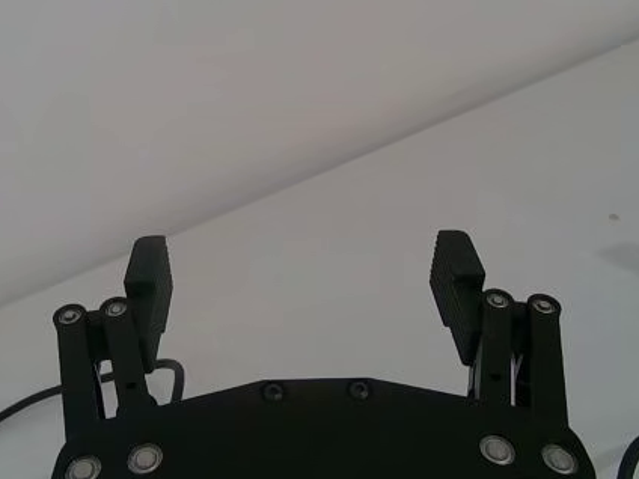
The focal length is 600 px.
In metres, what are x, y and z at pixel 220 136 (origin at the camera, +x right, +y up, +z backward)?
(-0.076, 0.079, -0.448)

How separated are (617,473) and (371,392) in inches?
7.92

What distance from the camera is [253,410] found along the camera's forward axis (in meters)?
0.116

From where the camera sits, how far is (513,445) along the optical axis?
111 mm

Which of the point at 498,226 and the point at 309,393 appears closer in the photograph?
the point at 309,393

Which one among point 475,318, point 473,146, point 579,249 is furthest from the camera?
point 473,146

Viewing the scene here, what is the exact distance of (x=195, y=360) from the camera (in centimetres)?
36.3

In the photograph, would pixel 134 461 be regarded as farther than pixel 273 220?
No

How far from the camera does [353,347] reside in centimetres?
35.2

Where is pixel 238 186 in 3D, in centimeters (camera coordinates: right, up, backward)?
(-6.5, 4.3, -47.3)

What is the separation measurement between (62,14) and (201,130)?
12.4 cm

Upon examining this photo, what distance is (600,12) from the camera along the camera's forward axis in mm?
603

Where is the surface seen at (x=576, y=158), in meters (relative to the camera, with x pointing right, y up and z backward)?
(0.188, 0.060, -0.445)

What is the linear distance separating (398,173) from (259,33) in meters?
0.151

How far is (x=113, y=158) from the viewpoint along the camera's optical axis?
1.349ft

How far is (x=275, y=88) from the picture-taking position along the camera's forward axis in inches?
17.98

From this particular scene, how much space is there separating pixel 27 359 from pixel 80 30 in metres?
0.222

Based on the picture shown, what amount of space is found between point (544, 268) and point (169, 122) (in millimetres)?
271

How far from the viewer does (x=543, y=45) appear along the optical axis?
23.09 inches

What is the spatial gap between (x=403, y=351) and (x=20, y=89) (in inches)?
11.31

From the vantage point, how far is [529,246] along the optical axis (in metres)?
0.382

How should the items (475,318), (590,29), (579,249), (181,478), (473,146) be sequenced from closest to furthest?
(181,478) < (475,318) < (579,249) < (473,146) < (590,29)

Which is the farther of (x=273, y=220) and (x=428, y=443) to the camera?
(x=273, y=220)
